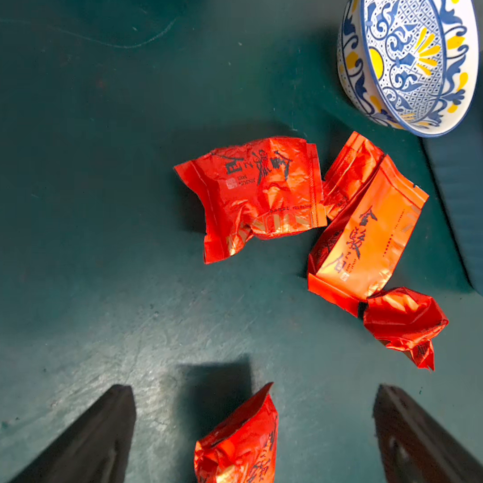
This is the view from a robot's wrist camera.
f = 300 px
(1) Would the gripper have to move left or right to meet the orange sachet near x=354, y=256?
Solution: right
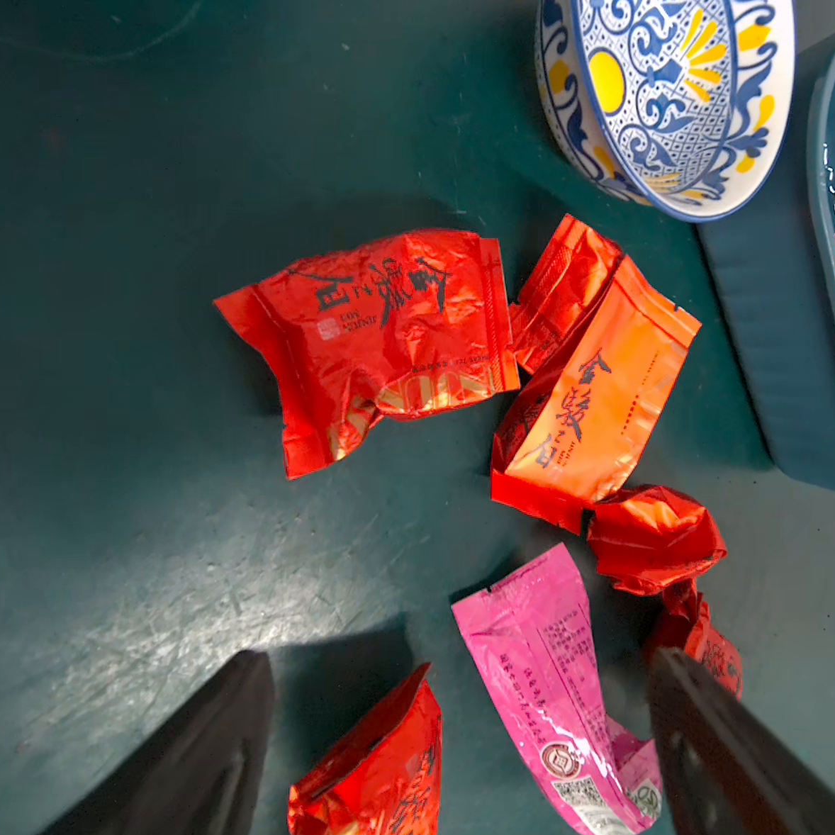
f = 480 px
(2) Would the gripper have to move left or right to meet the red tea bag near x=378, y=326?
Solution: left
